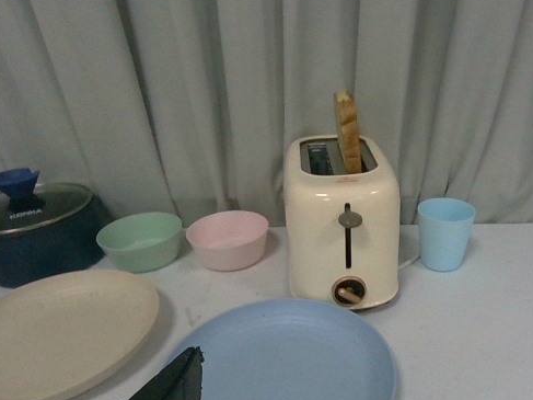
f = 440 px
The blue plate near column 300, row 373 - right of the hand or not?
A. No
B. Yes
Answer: A.
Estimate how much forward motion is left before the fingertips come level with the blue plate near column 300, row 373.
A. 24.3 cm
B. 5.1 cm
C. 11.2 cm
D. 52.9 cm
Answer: A.
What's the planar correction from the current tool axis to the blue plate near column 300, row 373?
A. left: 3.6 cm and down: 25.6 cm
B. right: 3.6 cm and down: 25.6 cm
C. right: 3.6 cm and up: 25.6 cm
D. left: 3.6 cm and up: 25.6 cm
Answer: A.
